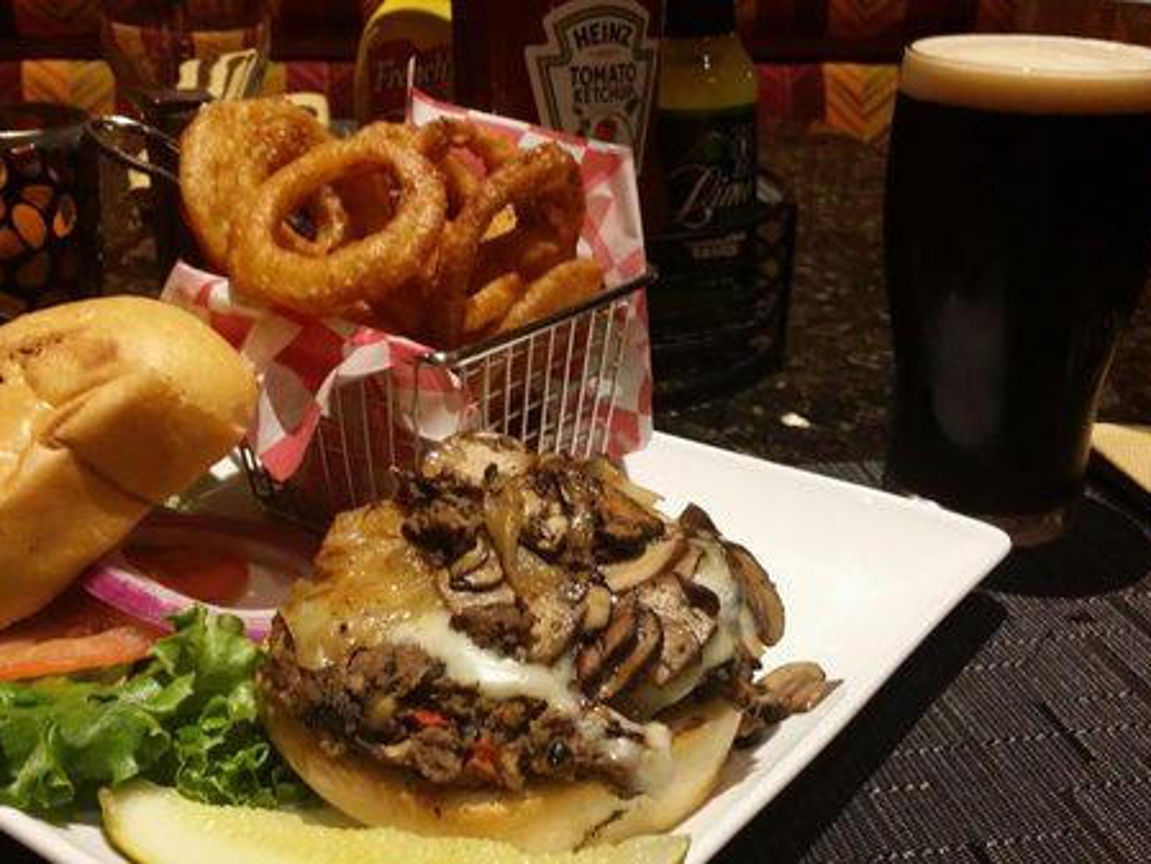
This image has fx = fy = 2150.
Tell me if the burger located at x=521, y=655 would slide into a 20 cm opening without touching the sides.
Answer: Yep.
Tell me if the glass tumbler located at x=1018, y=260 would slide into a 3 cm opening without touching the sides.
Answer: Nope.
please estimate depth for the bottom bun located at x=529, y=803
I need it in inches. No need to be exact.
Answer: Approximately 19 in.
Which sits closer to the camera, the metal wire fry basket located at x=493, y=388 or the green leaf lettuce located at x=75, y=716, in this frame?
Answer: The green leaf lettuce.
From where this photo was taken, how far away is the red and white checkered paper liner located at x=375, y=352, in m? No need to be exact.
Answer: Approximately 0.57 m.
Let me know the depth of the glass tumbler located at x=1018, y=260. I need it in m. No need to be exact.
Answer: Approximately 0.61 m.
